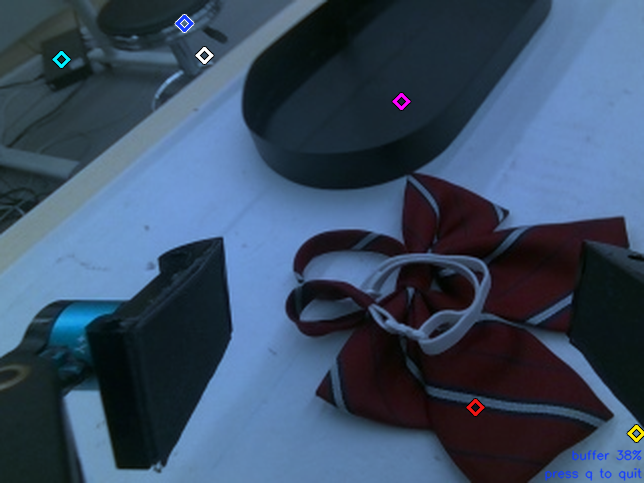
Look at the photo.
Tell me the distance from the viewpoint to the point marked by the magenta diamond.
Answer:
about 303 millimeters
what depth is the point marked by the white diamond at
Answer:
about 1545 millimeters
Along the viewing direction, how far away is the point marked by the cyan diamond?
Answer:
about 1951 millimeters
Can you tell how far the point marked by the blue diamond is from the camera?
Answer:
about 1053 millimeters
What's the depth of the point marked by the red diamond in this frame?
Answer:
about 166 millimeters
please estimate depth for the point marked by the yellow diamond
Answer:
about 155 millimeters
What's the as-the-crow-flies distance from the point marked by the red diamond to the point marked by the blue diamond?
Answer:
about 1127 millimeters
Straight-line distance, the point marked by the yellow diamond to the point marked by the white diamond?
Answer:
about 1650 millimeters
